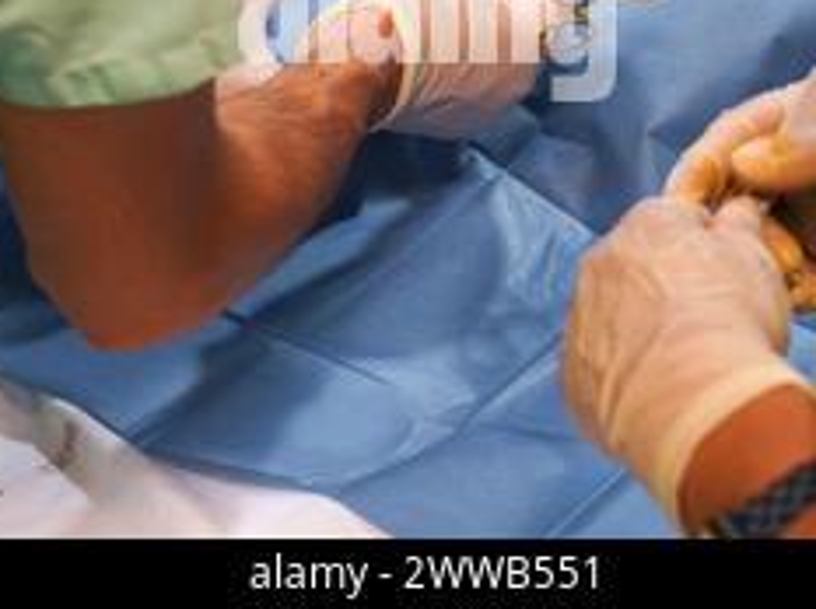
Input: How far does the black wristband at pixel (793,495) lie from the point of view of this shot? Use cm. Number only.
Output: 117.4
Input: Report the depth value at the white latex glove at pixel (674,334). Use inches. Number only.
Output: 52.0
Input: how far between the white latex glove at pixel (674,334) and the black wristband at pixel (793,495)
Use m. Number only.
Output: 0.160
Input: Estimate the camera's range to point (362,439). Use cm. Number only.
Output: 160.3
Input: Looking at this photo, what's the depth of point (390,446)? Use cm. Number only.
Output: 160.2
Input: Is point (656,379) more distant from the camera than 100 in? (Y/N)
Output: N
